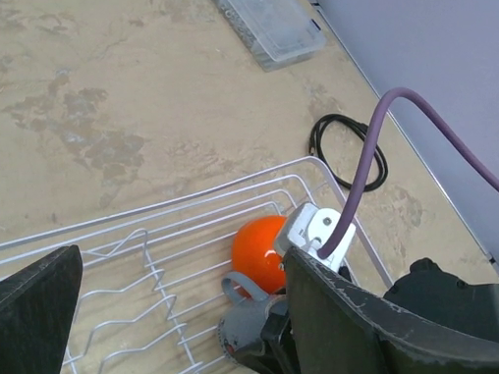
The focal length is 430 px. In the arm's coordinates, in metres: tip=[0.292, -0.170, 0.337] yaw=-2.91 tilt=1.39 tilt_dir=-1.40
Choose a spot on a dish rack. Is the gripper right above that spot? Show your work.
Dish rack: at (146, 367)
Spot straight below the gripper: (75, 370)
Error right in the image ≈ 0.071 m
Error up in the image ≈ 0.007 m
Image right, in the arm's axes = (cos(yaw), sin(yaw)) = (cos(-2.91), sin(-2.91)) = (-0.973, -0.230)
Image up, in the arm's axes = (-sin(yaw), cos(yaw)) = (0.230, -0.973)
Move = error right × image right + error up × image up = 0.071 × (-0.973, -0.230) + 0.007 × (0.230, -0.973) = (-0.067, -0.023) m
Target = tip + move = (0.292, -0.170) + (-0.067, -0.023) = (0.225, -0.193) m
Distance to move = √((-0.067)² + (-0.023)²) = 0.071 m
Lined up (within 0.02 m)? 0.071 ≥ 0.02, so no
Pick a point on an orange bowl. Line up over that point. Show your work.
Orange bowl: at (256, 261)
Spot straight below the gripper: (75, 370)
Error right in the image ≈ 0.172 m
Error up in the image ≈ 0.114 m
Image right, in the arm's axes = (cos(yaw), sin(yaw)) = (cos(-2.91), sin(-2.91)) = (-0.973, -0.230)
Image up, in the arm's axes = (-sin(yaw), cos(yaw)) = (0.230, -0.973)
Move = error right × image right + error up × image up = 0.172 × (-0.973, -0.230) + 0.114 × (0.230, -0.973) = (-0.141, -0.150) m
Target = tip + move = (0.292, -0.170) + (-0.141, -0.150) = (0.151, -0.320) m
Distance to move = √((-0.141)² + (-0.150)²) = 0.206 m
Lined up already (within 0.02 m)? 0.206 ≥ 0.02, so no
